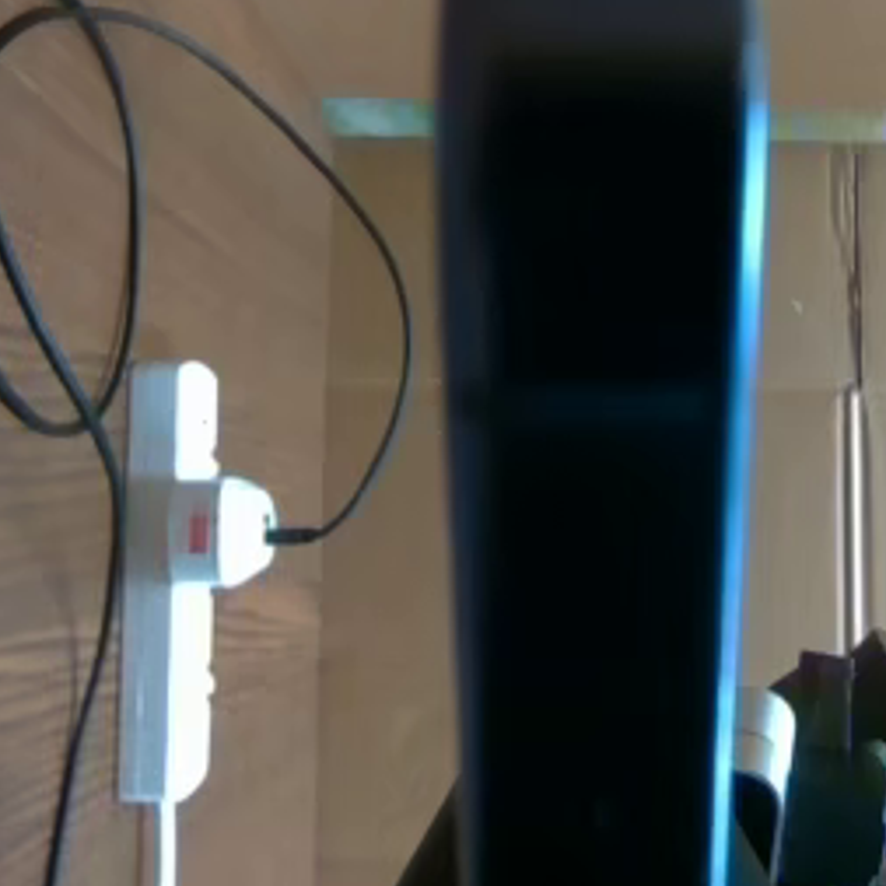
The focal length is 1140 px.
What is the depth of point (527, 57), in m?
0.047
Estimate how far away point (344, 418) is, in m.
0.960
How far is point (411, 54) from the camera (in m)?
0.828
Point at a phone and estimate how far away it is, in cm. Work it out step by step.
Location: (604, 362)
Edge pixels: (450, 439), (747, 439)
Span in the image = 747 - 450 = 297 px
Real span ≈ 1.4 cm
Depth = focal length * real span / span in the image = 1140 * 1.4 / 297 = 5.4 cm
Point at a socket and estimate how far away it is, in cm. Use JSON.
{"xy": [169, 586], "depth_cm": 52.5}
